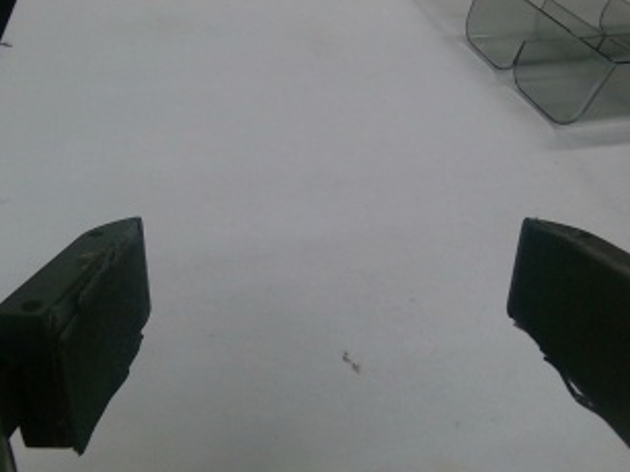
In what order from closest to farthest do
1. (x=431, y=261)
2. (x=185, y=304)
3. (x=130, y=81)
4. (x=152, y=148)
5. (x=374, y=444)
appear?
(x=374, y=444) → (x=185, y=304) → (x=431, y=261) → (x=152, y=148) → (x=130, y=81)

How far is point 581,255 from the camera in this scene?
3.28 inches

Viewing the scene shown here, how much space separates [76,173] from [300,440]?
0.153 metres

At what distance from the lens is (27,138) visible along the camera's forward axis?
0.210 meters

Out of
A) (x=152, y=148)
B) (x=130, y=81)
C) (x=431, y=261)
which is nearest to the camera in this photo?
(x=431, y=261)

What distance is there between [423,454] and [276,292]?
7.3 cm

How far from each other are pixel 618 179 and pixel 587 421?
0.145m

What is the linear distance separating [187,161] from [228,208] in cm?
3.8

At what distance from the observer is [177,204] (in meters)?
0.194

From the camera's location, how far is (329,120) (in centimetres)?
24.9

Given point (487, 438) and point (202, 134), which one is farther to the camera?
point (202, 134)

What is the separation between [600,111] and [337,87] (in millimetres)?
145

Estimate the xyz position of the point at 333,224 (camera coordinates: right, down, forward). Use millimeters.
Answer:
(8, -5, 197)

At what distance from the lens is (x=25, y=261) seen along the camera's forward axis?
0.164 metres

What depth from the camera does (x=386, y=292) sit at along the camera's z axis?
0.578 feet

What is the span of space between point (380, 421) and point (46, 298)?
0.112 meters

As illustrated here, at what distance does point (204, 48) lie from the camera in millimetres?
285

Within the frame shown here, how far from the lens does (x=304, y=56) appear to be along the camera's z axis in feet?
0.960

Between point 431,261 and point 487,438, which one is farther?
point 431,261

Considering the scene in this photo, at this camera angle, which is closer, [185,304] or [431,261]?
[185,304]

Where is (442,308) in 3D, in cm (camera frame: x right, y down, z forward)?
(4.8, 2.8, 17.5)

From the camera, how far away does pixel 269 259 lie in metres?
0.179

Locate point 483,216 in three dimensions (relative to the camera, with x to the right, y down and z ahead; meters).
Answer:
(0.077, -0.009, 0.212)
